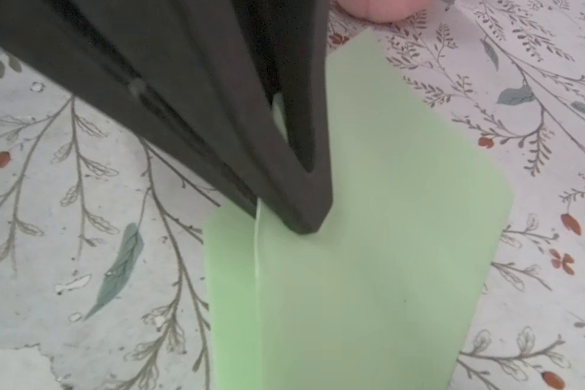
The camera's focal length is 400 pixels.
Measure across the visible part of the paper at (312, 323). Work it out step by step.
True size ≈ 7.4 cm
Opposite edges: (233, 295), (451, 372)
Apparent size = √((451 − 233)² + (372 − 295)²) = 231 px
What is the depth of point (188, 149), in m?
0.08
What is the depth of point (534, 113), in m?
0.24
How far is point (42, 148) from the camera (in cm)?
15.1
